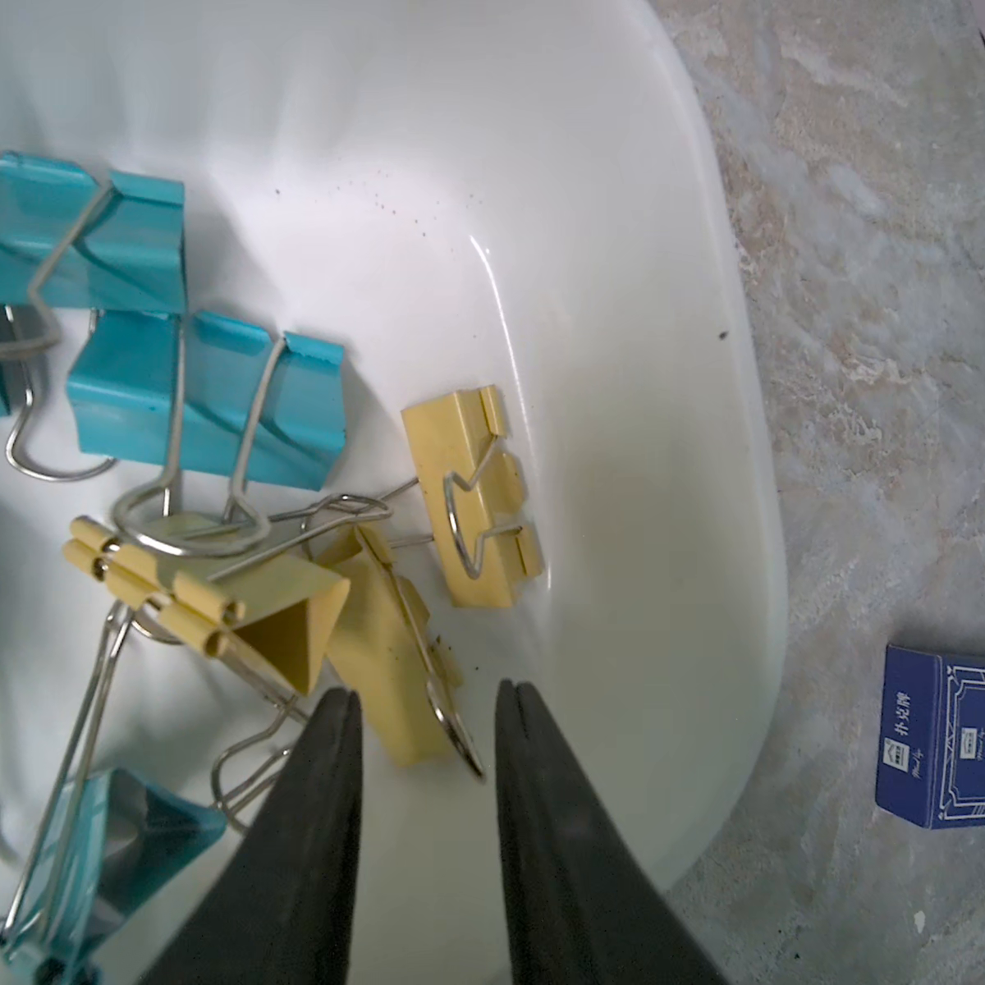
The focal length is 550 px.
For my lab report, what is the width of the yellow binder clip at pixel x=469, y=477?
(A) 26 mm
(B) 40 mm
A
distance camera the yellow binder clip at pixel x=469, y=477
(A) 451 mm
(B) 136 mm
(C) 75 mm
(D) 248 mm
B
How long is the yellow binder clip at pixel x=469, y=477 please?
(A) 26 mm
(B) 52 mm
B
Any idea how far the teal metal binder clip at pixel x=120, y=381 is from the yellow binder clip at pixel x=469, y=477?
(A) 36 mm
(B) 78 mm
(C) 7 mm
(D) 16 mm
B
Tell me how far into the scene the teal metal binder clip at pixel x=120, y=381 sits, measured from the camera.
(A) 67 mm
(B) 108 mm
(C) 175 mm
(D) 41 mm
B
